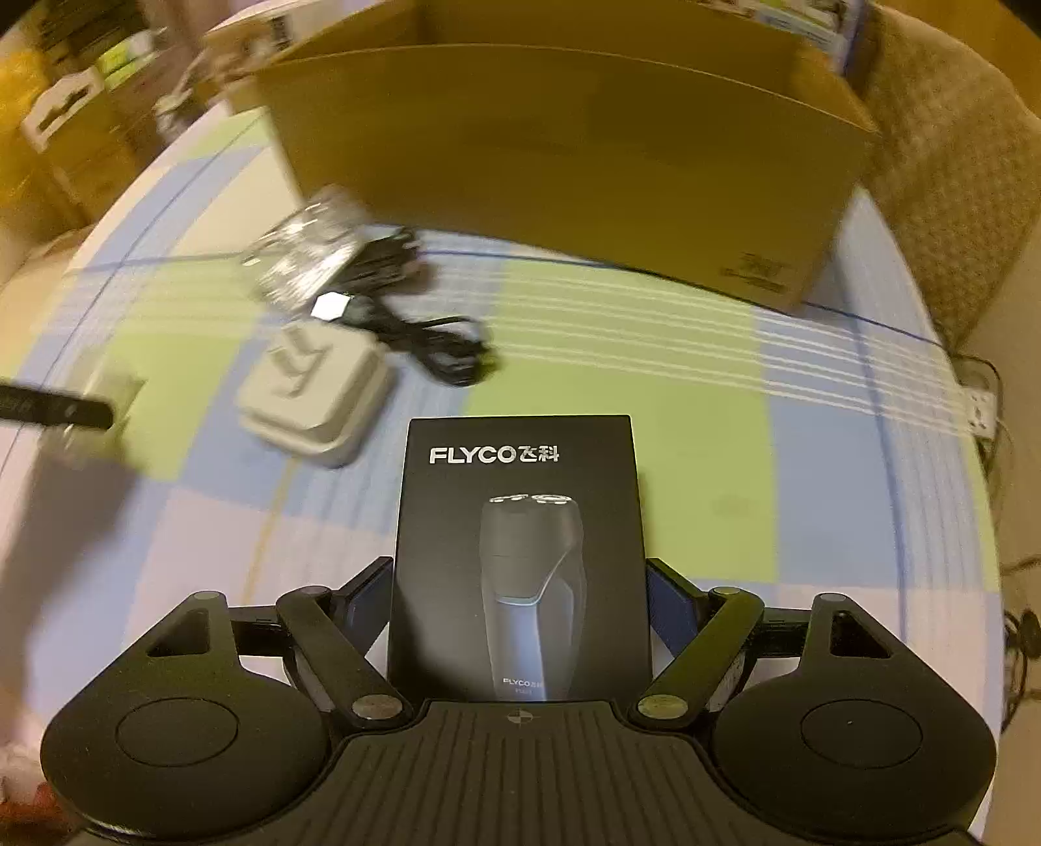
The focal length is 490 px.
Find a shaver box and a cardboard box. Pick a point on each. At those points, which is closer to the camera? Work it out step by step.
Shaver box: pixel (518, 562), depth ≈ 12.3 cm
Cardboard box: pixel (688, 142), depth ≈ 17.5 cm
Comparison: 12.3 < 17.5
Closer: shaver box
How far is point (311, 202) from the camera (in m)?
0.233
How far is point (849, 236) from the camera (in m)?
0.284
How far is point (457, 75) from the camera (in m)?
0.174
